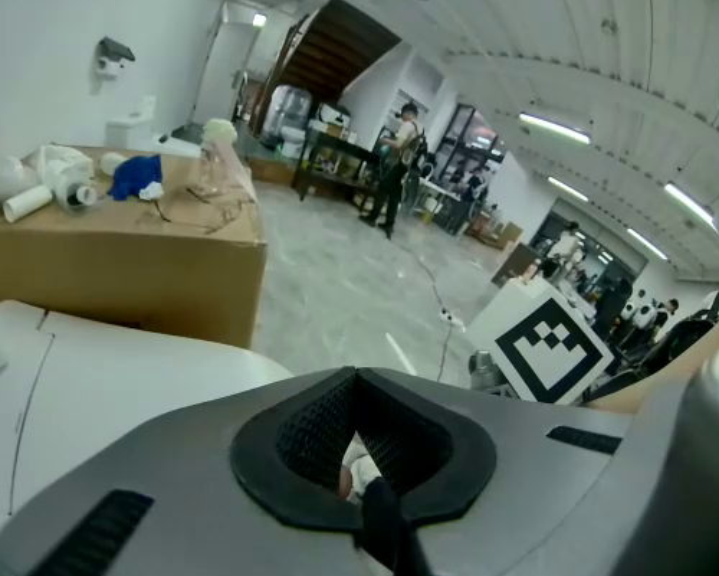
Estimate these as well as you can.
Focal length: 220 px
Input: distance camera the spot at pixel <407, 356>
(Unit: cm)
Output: Approx. 126 cm
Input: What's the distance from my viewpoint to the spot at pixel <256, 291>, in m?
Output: Approx. 0.46 m
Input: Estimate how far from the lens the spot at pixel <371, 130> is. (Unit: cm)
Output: Approx. 292 cm
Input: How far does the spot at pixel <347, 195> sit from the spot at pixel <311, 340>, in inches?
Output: Approx. 108 in
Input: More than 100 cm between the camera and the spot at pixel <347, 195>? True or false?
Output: True
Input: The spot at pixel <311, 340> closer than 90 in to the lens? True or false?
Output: True
